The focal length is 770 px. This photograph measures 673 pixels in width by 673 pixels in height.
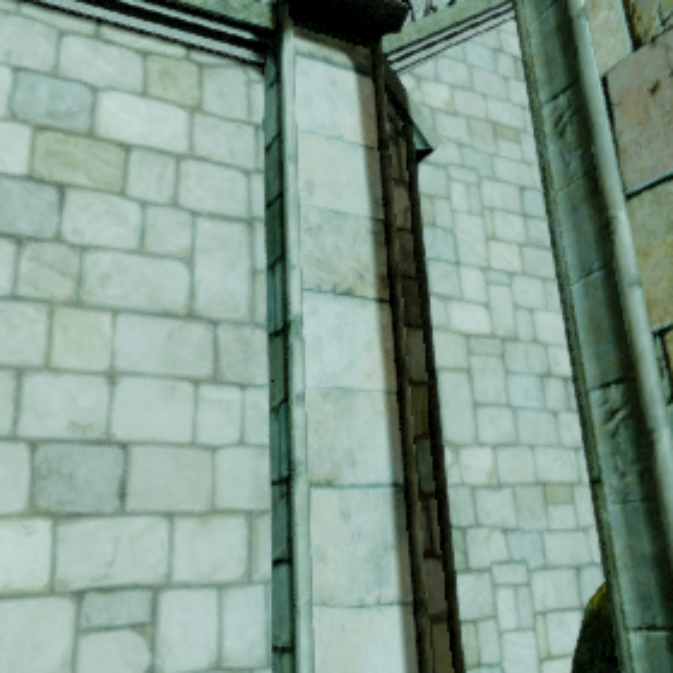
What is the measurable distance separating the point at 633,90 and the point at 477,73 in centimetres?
612

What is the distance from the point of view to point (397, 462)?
4139 millimetres

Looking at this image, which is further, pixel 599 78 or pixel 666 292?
pixel 599 78

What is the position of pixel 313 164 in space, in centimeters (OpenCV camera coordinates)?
(-13, -102, 441)

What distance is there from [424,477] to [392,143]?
2.65 meters

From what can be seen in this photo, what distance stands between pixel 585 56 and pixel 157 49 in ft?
9.71

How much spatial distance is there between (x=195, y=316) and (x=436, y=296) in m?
3.13

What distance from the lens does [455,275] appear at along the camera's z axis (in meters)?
7.01

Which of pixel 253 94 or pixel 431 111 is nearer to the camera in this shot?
pixel 253 94

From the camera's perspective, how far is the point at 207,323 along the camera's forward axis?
4186 millimetres

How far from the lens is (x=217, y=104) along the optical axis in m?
4.60

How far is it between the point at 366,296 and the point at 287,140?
1.01m

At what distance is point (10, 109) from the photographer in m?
3.97

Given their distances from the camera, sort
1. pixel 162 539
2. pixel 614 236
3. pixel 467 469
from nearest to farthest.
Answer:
pixel 614 236
pixel 162 539
pixel 467 469

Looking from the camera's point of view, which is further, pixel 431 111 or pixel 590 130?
pixel 431 111

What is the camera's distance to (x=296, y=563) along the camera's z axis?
3.71 metres

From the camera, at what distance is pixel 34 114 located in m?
4.03

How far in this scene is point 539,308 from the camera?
7400 mm

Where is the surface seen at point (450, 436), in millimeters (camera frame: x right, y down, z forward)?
(954, 801, 6493)

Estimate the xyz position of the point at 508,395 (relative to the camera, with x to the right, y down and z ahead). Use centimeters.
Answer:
(154, 49, 691)

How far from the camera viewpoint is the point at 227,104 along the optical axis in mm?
4634

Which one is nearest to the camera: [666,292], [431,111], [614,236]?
[666,292]

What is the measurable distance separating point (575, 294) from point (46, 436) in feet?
8.29
